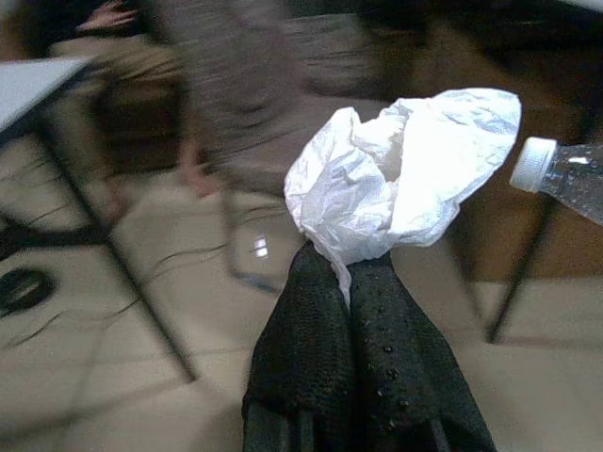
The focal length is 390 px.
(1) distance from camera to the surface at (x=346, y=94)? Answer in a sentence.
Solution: It's 42.8 in away.
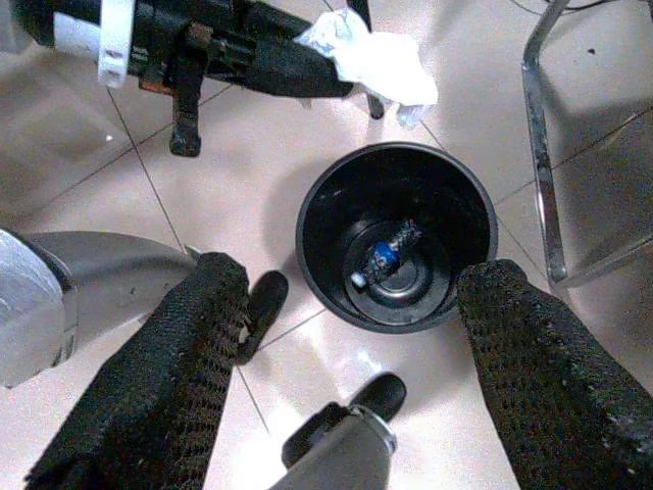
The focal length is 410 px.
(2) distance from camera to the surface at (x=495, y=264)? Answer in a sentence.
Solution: It's 3.7 in away.
